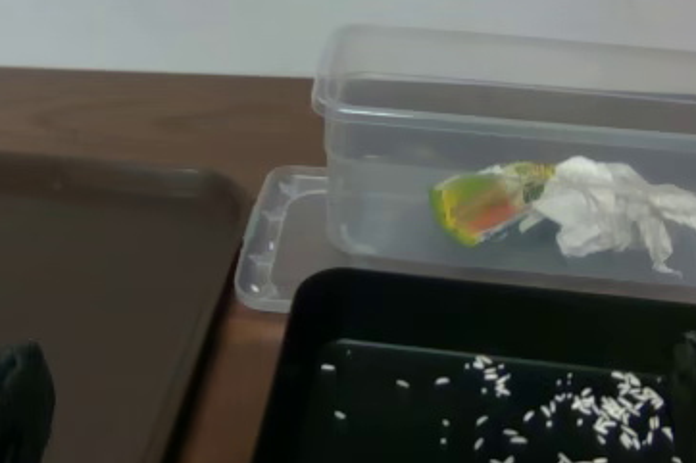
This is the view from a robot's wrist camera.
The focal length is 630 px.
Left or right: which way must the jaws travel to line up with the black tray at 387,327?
right

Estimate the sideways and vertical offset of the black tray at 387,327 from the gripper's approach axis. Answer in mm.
20 to the right; 137 down

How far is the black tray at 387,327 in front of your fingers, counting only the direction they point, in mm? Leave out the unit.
183

